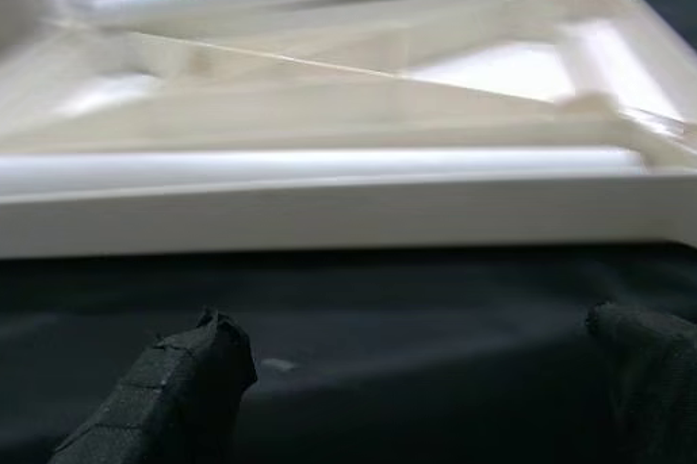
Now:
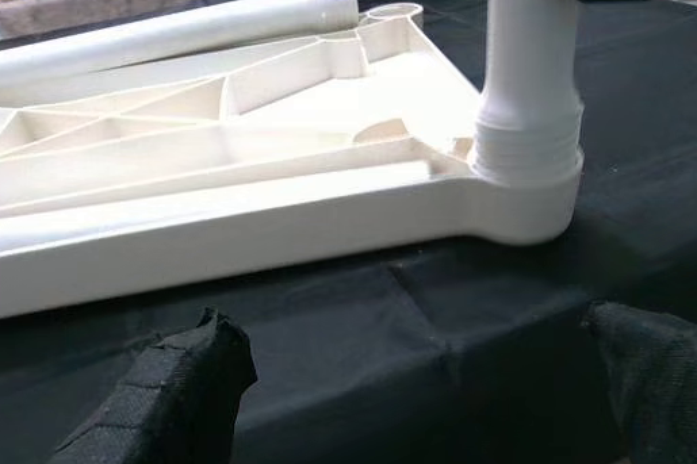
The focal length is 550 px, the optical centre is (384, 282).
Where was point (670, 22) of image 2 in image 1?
out of view
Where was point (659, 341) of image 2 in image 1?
on the gripper
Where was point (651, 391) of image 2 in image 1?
on the gripper
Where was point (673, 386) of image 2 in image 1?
on the gripper
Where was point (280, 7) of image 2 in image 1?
out of view
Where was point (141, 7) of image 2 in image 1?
out of view
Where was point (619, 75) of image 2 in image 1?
out of view
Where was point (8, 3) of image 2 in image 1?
out of view
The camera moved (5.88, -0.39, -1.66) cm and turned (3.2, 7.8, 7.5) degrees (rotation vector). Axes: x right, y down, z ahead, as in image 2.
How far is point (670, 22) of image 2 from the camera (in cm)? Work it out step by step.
Match in image 1: out of view, so can't triangulate
Depth by eye ≈ 46.3 cm
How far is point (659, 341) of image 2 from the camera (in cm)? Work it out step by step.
Match in image 1: it moves with the camera, so can't triangulate
Depth by eye ≈ 8.1 cm
